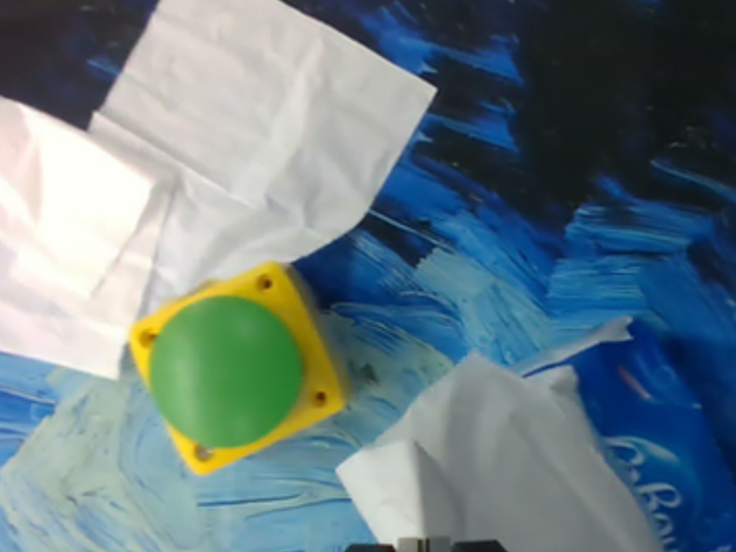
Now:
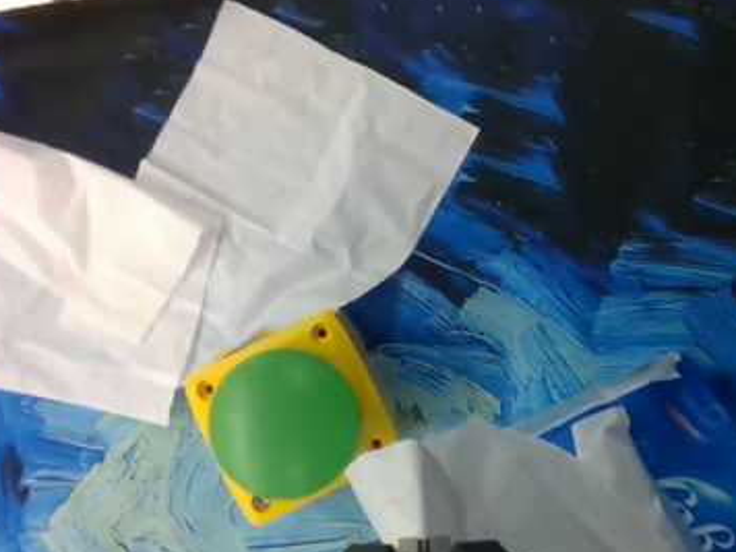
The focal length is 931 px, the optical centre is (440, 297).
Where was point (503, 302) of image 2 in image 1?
[458, 263]
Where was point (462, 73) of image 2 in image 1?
[420, 32]
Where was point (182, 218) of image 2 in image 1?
[136, 171]
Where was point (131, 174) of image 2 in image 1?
[84, 126]
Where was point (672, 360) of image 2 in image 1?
[624, 322]
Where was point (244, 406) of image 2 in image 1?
[188, 354]
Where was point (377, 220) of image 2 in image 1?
[332, 177]
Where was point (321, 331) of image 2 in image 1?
[266, 282]
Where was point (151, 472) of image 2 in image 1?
[102, 427]
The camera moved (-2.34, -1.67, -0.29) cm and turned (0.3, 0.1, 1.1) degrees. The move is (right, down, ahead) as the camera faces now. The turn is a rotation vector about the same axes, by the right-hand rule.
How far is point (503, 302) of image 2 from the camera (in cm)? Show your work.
Match in image 1: (458, 263)
Lens distortion: small
Without the rotation = (458, 263) rotated by (-0.3, -0.1, -1.1) degrees = (456, 268)
Disparity in x = 456 - 503 = -47 px
Pixels from centre = 456 - 440 = 16 px
Depth = (focal length × move right - pixels from centre × move ahead) / disparity = (931 × (-2.34) - 16 × (-0.29)) / (-47) = (-2178.54 - (-4.64)) / (-47) = -2173.9 / (-47) = 46.3 cm
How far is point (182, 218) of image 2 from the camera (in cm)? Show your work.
Match in image 1: (136, 171)
Lens distortion: small
Without the rotation = (136, 171) rotated by (-0.3, -0.1, -1.1) degrees = (132, 182)
Disparity in x = 132 - 182 = -50 px
Pixels from centre = 132 - 440 = -308 px
Depth = (focal length × move right - pixels from centre × move ahead) / disparity = (931 × (-2.34) - (-308) × (-0.29)) / (-50) = (-2178.54 - 89.32) / (-50) = -2267.86 / (-50) = 45.4 cm
